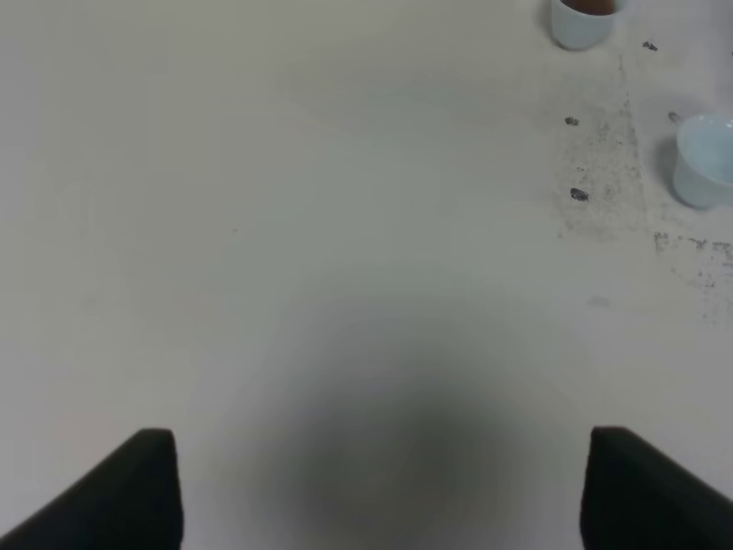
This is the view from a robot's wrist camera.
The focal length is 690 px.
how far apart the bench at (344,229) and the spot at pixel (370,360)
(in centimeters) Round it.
8 centimeters
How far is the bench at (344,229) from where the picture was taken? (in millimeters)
384 millimeters
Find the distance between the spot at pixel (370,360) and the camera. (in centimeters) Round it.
34 centimeters
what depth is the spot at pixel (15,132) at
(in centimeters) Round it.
40 centimeters
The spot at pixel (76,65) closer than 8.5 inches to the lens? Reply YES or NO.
NO
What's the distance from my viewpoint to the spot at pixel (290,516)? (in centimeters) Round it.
30 centimeters
